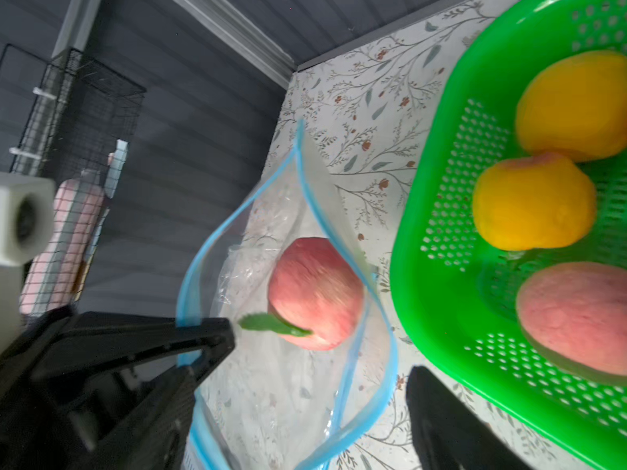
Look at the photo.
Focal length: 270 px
Please report the up or down distance, in the wrist camera image, between the gripper's pointing line and the basket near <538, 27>.
(A) down by 122 millimetres
(B) up by 122 millimetres
=> B
If you want to line up with the basket, is it a left or a right move?
(A) right
(B) left
=> A
Give the along-axis distance from the fingertip plane to the peach near <594, 315>.
(A) 32 millimetres
(B) 53 millimetres
=> B
